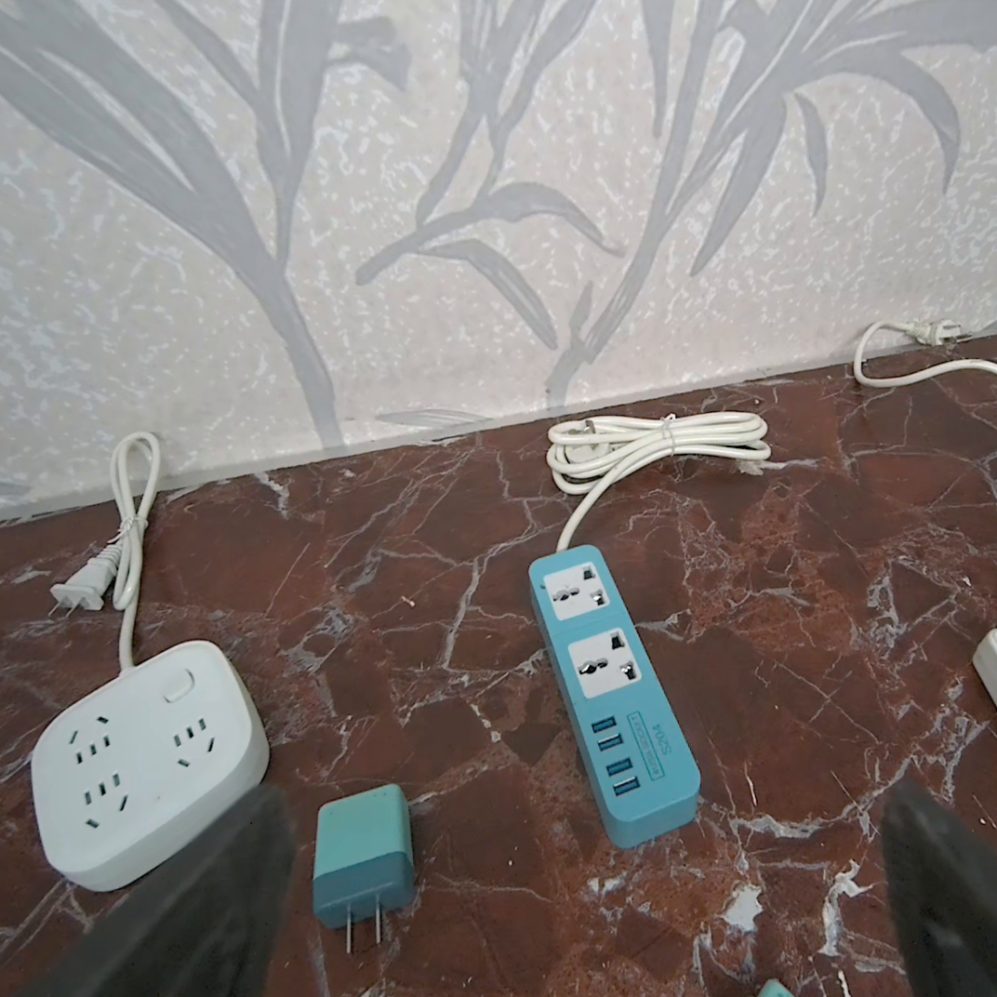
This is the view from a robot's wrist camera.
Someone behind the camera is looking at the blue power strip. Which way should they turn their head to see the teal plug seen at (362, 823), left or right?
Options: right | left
left
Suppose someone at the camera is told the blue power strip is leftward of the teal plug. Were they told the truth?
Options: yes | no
no
